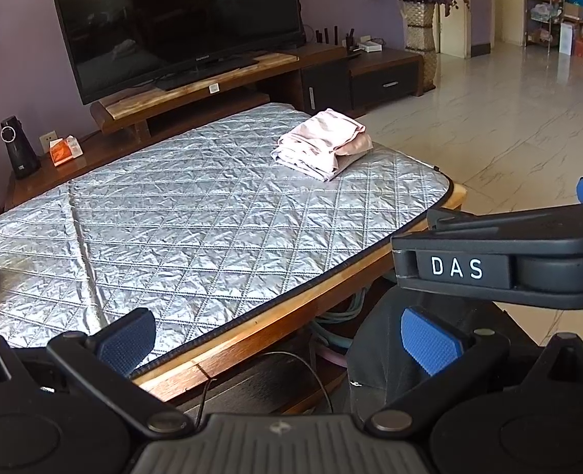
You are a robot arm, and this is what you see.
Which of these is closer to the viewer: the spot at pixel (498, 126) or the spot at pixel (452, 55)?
The spot at pixel (498, 126).
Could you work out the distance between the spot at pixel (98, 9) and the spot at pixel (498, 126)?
6.6 feet.
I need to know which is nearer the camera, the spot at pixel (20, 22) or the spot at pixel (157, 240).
The spot at pixel (157, 240).
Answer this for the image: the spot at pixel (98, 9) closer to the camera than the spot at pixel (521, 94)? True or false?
True.
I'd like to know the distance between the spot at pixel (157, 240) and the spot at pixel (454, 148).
4.8 feet.
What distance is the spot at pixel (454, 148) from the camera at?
5.4 feet.
